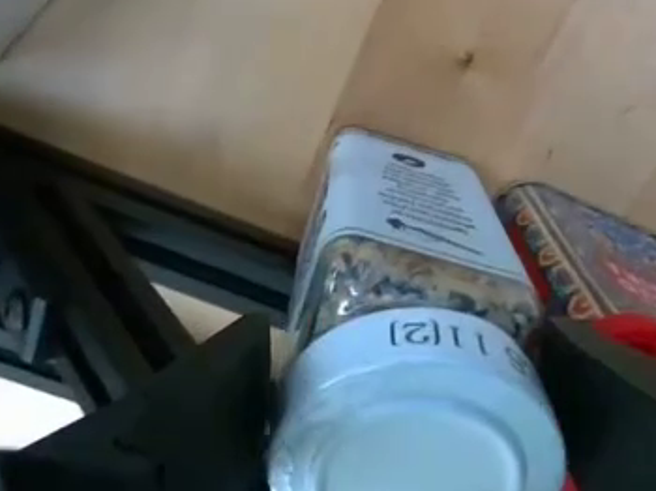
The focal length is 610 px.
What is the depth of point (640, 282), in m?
0.144
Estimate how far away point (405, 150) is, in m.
0.171
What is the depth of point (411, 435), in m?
0.086
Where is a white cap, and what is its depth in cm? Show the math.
Position in the image: (415, 458)
Endpoints: (274, 437), (559, 437)
Size in pixels = 559 - 274 = 285 px
Actual size ~ 4.1 cm
Depth = focal length * actual size / size in pixels = 610 * 4.1 / 285 = 8.8 cm
